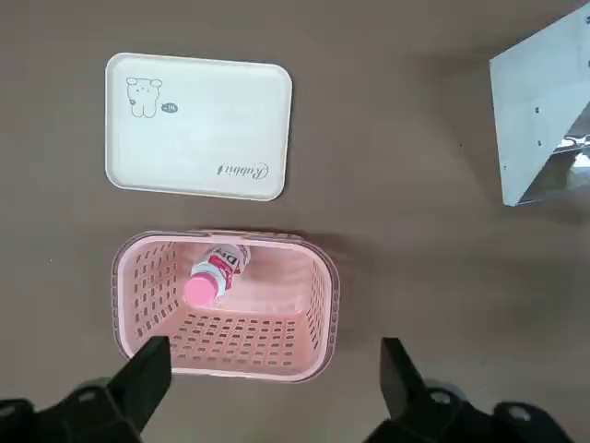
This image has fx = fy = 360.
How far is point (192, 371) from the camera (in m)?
0.495
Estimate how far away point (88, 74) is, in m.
0.591
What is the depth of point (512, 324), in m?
0.642
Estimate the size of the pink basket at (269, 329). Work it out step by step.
Real size ≈ 29.7 cm
Edge pixels: (113, 298), (337, 311)
Size in the image = √((337 − 113)² + (311 − 298)²) = 224 px
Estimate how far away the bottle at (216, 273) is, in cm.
47.7
